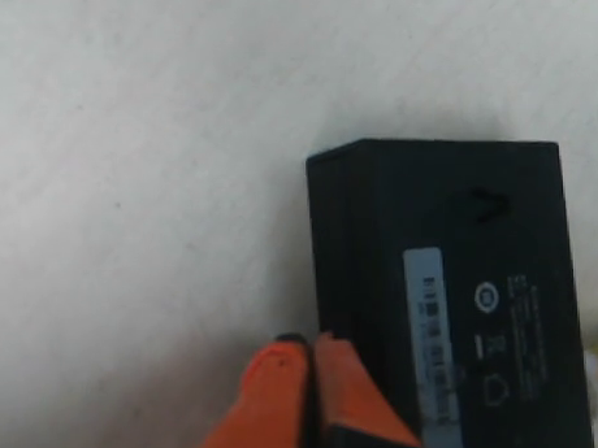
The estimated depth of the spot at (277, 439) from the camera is 8.1 cm.
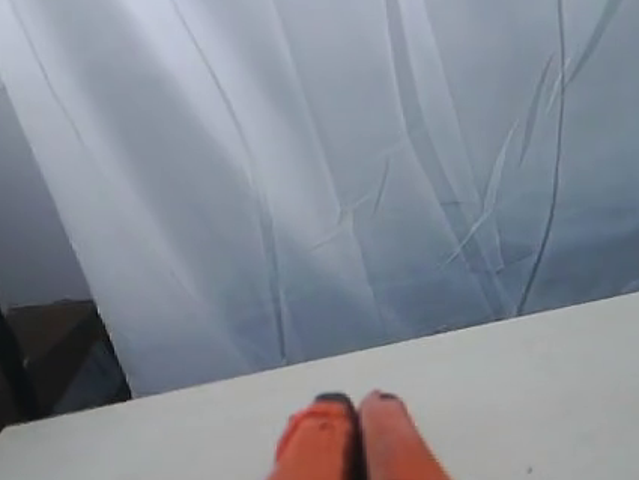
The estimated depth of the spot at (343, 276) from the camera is 87.7 cm.
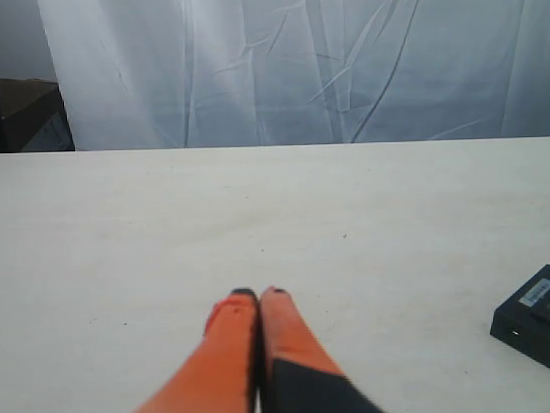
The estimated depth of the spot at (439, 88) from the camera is 81.6 cm.
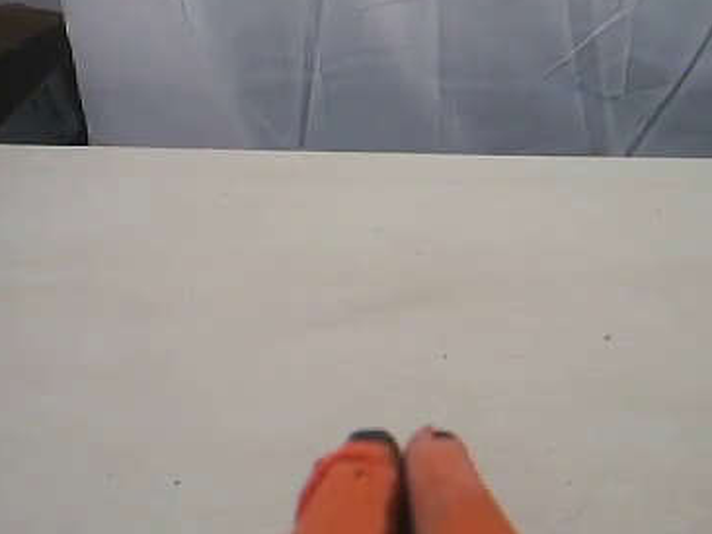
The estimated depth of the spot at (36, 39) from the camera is 96.1 cm.
